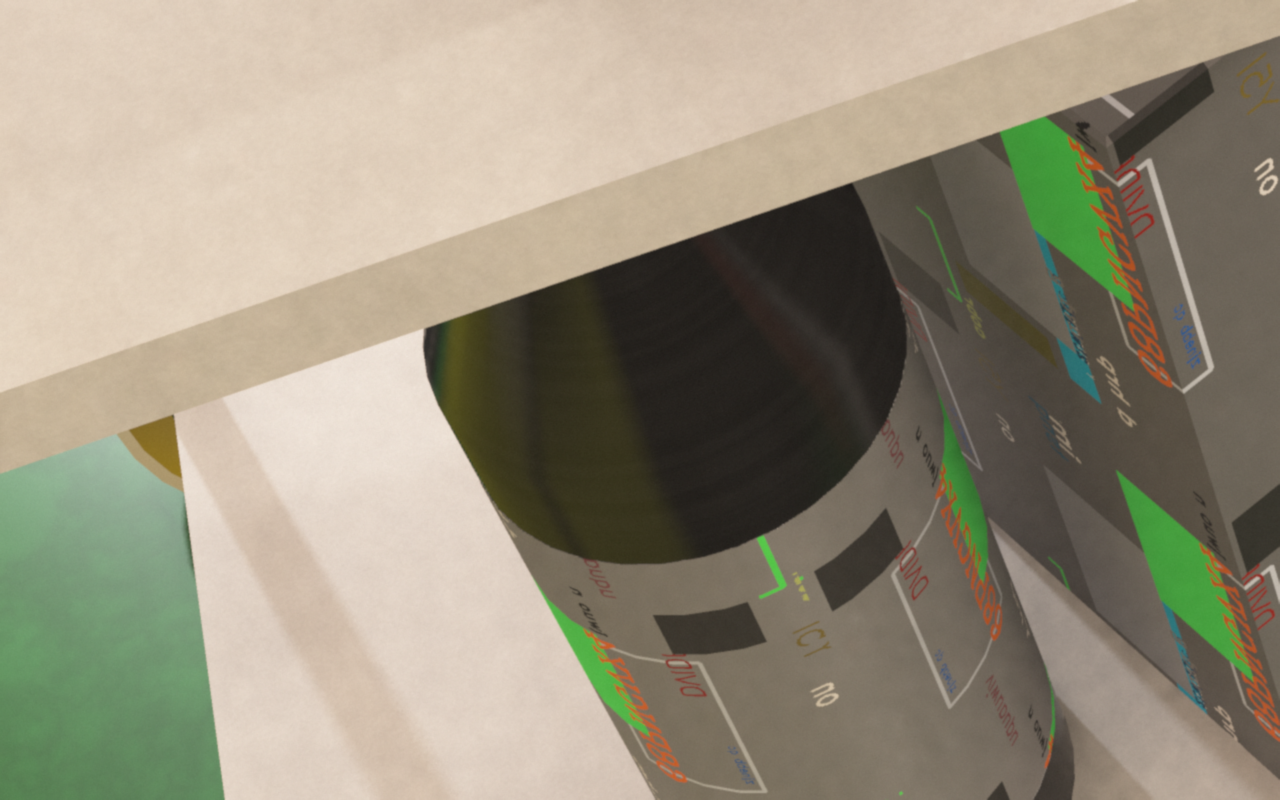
Could you estimate how far the bottle at (758, 519) is from the camera? Use cm. Roughly is fine. Digits only.
52
Do you think the surface at (1039, 137) or the surface at (229, 783) is closer to the camera?
surface at (1039, 137)
Which is the far one, the surface at (202, 785) or the surface at (340, 273)?
surface at (202, 785)
Pick the farther one: the surface at (173, 448) or the surface at (739, 245).
surface at (173, 448)
What's the distance from my viewpoint to the surface at (793, 686)? Use cm. Roughly is fine. Digits only.
55
How far is the bottle at (758, 519) located from the surface at (739, 245)? Use cm. Roughly is fine. Digits only.
4
How far is the surface at (202, 785) located from the surface at (793, 686)? Use cm. Roughly is fine. Digits only.
41
